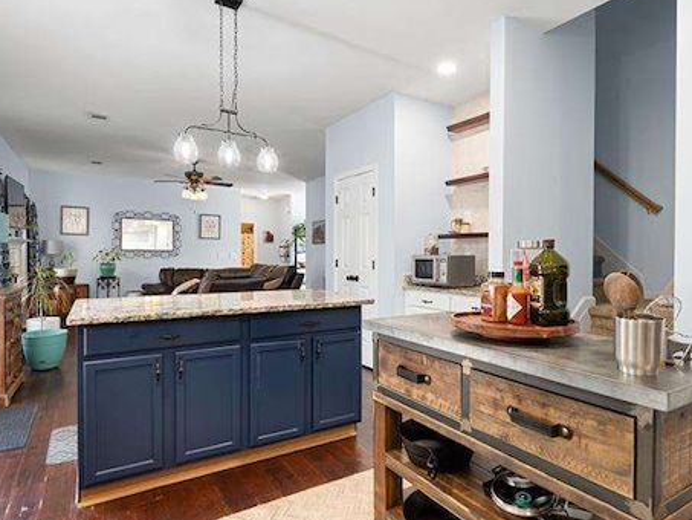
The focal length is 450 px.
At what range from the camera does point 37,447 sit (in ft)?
9.59

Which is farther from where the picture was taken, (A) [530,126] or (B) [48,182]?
(B) [48,182]

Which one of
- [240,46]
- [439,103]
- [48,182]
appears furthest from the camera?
[48,182]

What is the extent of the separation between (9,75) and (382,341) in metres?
4.21

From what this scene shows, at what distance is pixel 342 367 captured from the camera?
2946 mm

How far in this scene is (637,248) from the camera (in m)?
3.70

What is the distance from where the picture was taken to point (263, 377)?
266 cm

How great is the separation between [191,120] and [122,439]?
393 centimetres

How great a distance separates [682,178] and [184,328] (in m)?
2.51

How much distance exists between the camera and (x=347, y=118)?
5.13 metres

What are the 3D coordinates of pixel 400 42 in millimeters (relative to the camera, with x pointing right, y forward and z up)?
(405, 3284, 1586)

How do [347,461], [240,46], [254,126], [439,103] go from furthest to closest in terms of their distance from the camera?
[254,126]
[439,103]
[240,46]
[347,461]

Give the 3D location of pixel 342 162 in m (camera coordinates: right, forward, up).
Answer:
(-0.03, 5.24, 1.12)

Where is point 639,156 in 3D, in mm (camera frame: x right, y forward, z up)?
(2433, 3649, 855)

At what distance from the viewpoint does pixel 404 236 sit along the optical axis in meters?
4.38

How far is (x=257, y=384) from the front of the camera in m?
2.64

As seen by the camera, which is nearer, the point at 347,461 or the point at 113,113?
the point at 347,461

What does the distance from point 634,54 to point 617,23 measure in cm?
33

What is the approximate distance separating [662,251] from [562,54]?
1.75 m

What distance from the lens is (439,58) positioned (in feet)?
11.7

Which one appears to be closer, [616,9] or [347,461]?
[347,461]

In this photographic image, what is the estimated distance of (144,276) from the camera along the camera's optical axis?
9255mm

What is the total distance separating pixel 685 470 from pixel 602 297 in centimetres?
299
